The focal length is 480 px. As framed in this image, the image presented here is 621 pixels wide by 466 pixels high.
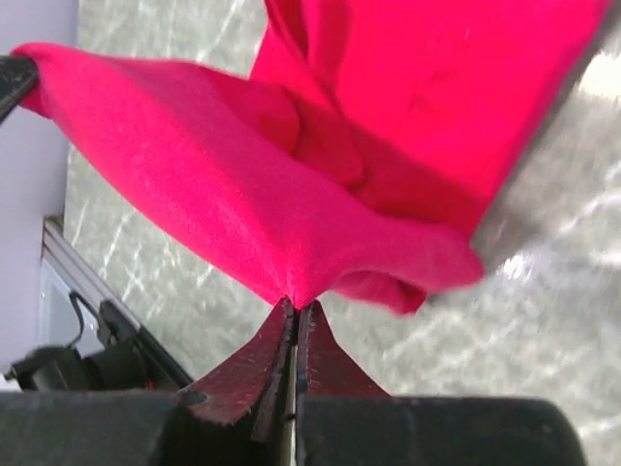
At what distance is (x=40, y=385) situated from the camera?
49.3cm

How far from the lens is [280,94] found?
1.146ft

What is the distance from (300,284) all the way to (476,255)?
0.642 ft

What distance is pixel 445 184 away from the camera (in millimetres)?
299

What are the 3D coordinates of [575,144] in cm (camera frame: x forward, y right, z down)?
(26.1, 14.7, -4.9)

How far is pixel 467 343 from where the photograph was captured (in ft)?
1.052

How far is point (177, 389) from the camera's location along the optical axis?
1.819 feet

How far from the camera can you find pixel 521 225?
0.286 metres

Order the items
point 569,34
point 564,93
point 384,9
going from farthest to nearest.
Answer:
1. point 384,9
2. point 564,93
3. point 569,34

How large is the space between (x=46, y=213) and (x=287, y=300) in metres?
0.726

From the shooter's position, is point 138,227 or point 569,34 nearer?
point 569,34

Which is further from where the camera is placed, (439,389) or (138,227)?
(138,227)

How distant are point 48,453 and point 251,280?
0.416ft

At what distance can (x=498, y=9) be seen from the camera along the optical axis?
266 millimetres

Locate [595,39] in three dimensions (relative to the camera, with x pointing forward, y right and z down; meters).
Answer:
(0.248, 0.150, -0.102)

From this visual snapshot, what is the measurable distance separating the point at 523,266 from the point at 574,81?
0.108 metres

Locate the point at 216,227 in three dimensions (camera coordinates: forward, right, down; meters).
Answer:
(0.167, -0.033, -0.002)

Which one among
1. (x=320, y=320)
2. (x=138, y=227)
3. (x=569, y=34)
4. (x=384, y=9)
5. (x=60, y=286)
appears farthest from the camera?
(x=60, y=286)

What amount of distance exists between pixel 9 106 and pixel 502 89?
0.893 feet

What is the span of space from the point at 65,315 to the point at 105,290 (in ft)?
0.533

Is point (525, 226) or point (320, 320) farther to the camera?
point (525, 226)

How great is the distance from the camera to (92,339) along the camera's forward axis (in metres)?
0.700

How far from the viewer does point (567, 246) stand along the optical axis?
0.271 m
